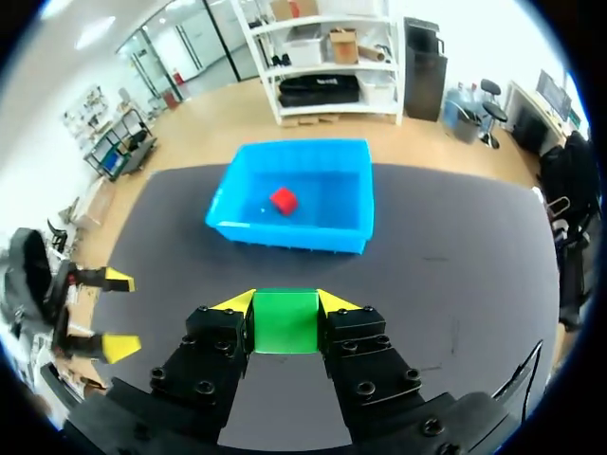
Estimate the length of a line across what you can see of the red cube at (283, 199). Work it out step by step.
Physical size ≈ 4.2 cm
Endpoints: (275, 191), (294, 210)
Size in the image = √((294 − 275)² + (210 − 191)²) = 27 px
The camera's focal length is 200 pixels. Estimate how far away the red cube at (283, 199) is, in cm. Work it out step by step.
Distance = focal length × physical size ÷ size in the image = 200 × 4.2 ÷ 27 = 31.1 cm
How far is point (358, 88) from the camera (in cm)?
136.7
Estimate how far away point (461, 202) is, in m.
0.27
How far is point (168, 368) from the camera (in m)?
0.04
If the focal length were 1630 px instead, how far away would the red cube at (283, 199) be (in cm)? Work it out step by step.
Distance = focal length × physical size ÷ size in the image = 1630 × 4.2 ÷ 27 = 253.6 cm
